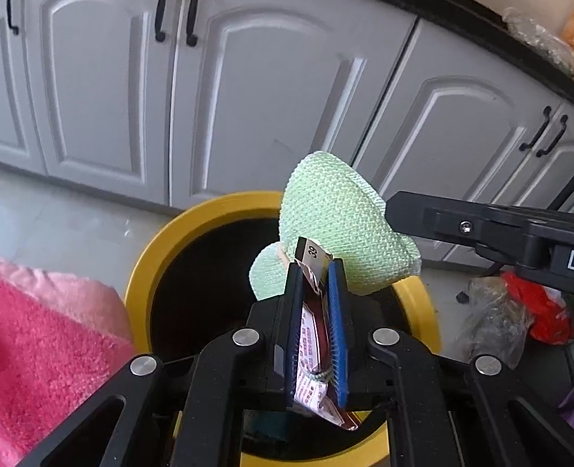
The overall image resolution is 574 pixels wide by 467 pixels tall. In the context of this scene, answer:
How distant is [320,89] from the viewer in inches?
21.72

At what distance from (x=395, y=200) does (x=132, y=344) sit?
17.3 cm

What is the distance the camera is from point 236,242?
0.348 meters

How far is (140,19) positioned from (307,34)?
305 mm

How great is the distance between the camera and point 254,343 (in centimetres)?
8.0

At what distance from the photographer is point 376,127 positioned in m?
0.604

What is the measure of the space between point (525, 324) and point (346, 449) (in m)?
0.795

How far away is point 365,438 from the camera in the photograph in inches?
8.70

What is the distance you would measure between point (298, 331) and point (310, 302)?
24 millimetres

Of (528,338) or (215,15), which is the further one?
(528,338)

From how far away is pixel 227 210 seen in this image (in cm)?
32.0

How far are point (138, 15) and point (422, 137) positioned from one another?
0.604 metres

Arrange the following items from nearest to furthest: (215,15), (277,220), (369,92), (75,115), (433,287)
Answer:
(277,220) < (215,15) < (369,92) < (75,115) < (433,287)

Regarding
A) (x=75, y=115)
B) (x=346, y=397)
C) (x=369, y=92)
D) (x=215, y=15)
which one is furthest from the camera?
(x=75, y=115)

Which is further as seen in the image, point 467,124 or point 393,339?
point 467,124

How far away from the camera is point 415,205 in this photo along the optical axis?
134mm

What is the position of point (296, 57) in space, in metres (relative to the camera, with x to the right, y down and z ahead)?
(0.013, -0.300, 0.506)

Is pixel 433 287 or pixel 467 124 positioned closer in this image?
pixel 467 124

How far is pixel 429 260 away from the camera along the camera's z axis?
3.160 feet

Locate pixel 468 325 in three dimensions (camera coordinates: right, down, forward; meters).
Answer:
(0.532, 0.291, 0.853)

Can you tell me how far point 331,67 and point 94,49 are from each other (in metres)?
0.473

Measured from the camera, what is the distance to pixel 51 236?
2.541 ft

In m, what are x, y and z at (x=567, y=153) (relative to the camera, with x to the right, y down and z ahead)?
(0.699, -0.178, 0.581)
